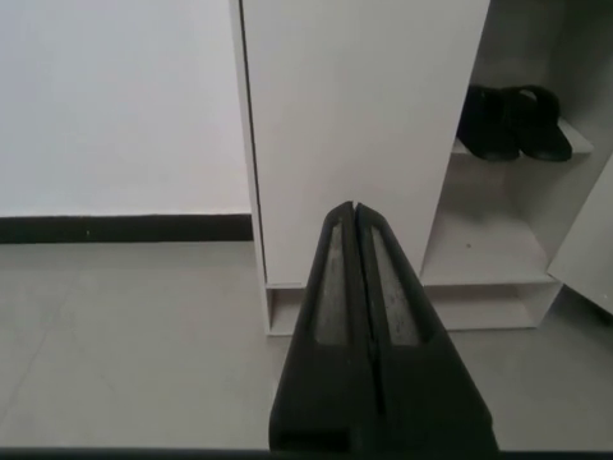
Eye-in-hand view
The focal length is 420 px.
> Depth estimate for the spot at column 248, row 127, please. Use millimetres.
404 mm
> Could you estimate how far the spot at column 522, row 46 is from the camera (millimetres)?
610 mm
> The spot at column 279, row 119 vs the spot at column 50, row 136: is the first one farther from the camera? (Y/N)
N
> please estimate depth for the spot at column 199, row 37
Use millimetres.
582 mm
